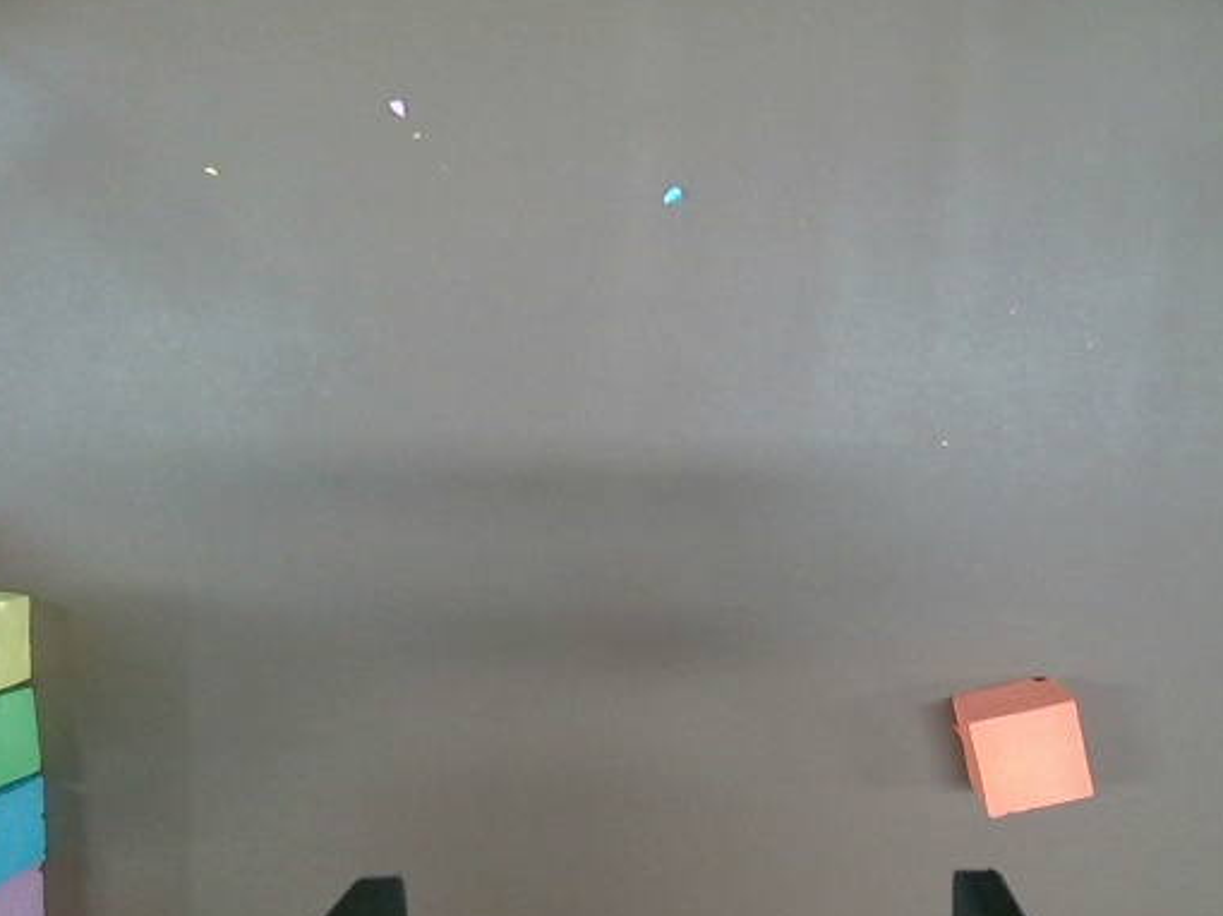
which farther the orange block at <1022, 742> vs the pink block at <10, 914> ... pink block
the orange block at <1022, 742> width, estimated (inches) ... 2.6
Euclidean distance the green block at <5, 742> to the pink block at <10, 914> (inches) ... 4.7
